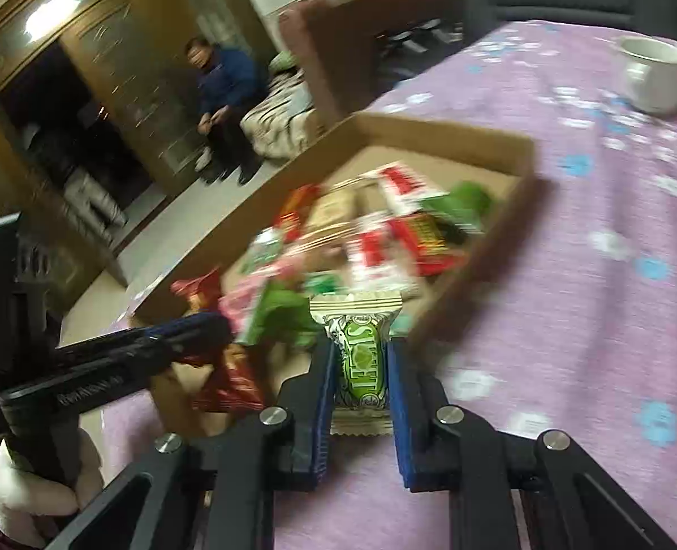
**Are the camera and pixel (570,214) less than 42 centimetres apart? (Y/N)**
Y.

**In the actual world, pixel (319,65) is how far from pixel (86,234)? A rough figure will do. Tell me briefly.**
About 243 centimetres apart.

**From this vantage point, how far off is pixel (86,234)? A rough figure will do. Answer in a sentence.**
The depth is 236 centimetres.

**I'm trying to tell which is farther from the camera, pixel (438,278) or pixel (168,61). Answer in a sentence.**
It would be pixel (168,61).

